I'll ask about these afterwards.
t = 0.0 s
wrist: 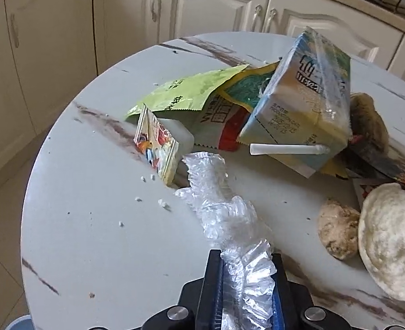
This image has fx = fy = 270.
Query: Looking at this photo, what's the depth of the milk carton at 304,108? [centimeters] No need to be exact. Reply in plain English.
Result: From the lens, the milk carton at 304,108 is about 14 centimeters away.
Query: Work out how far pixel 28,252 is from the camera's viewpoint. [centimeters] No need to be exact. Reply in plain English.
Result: The distance between the lens and pixel 28,252 is 14 centimeters.
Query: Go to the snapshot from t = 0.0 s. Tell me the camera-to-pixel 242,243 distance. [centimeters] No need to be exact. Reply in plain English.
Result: The distance between the lens and pixel 242,243 is 11 centimeters.
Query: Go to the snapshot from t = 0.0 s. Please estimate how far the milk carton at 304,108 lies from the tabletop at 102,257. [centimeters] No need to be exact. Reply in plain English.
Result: From the milk carton at 304,108 to the tabletop at 102,257 it is 14 centimeters.
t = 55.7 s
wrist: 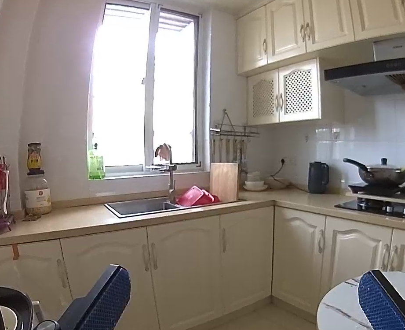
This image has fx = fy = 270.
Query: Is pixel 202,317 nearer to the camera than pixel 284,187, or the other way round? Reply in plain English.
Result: Of pixel 284,187 and pixel 202,317, the shallower in depth is pixel 202,317.
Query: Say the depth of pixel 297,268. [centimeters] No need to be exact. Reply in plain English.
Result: From where the picture was taken, pixel 297,268 is about 176 centimeters away.
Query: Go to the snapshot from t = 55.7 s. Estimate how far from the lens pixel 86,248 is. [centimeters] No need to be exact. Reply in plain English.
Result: The depth of pixel 86,248 is 125 centimeters.
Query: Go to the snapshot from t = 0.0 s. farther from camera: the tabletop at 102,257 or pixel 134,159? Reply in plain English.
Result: Measured from the camera, the farther of the tabletop at 102,257 and pixel 134,159 is pixel 134,159.
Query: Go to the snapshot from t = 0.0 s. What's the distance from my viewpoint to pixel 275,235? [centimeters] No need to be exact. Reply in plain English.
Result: Seen from the camera, pixel 275,235 lies at a depth of 16 centimeters.
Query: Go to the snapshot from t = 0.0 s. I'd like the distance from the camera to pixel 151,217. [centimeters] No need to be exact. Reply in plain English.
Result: The camera sees pixel 151,217 at a depth of 17 centimeters.
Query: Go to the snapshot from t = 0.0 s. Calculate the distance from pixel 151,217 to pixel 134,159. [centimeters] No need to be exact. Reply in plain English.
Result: distance from pixel 151,217 to pixel 134,159 is roughly 5 centimeters
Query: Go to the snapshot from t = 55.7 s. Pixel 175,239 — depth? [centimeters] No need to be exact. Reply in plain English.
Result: Pixel 175,239 has a depth from the camera of 151 centimeters.
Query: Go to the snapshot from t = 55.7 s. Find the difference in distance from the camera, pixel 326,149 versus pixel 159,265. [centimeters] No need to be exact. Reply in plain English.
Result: Relative to pixel 159,265, pixel 326,149 is further back by 68 centimeters.
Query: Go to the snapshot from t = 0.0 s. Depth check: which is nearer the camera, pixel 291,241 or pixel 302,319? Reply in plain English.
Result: In the depth comparison of pixel 291,241 and pixel 302,319, the closer one is pixel 302,319.
